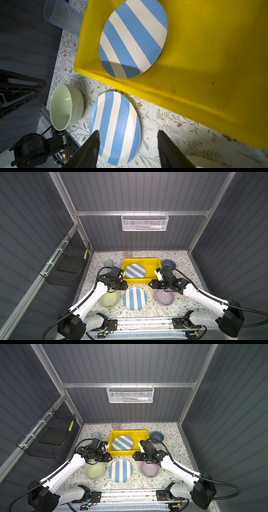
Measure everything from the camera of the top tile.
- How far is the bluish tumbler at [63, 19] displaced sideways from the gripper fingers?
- About 20.0 centimeters left.
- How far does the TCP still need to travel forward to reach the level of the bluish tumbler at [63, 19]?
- About 28.5 centimeters, forward only.
